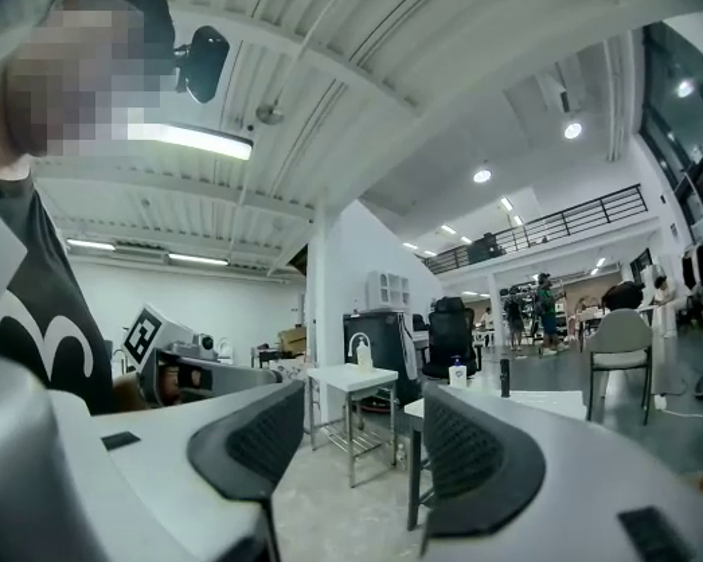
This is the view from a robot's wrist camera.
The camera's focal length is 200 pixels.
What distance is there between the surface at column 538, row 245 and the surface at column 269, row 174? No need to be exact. 7.1 m
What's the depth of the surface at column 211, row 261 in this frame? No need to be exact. 3.7 m
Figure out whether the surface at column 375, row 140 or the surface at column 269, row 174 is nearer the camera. The surface at column 375, row 140
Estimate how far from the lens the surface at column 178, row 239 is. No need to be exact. 3.1 m
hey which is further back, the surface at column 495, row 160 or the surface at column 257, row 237 The surface at column 495, row 160
